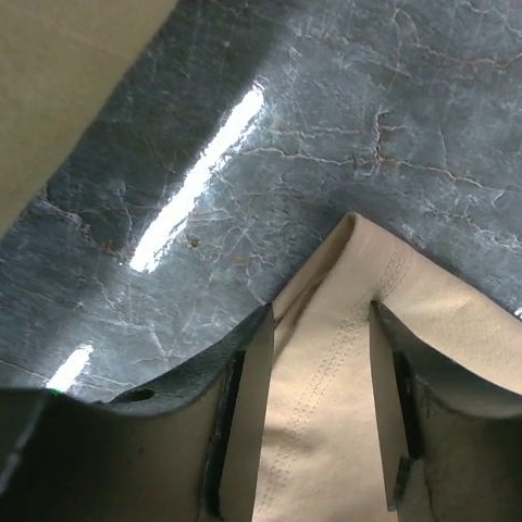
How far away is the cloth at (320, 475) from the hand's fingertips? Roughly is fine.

about 0.07 m

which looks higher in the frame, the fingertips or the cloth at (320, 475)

the fingertips

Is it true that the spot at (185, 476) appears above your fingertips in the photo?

no

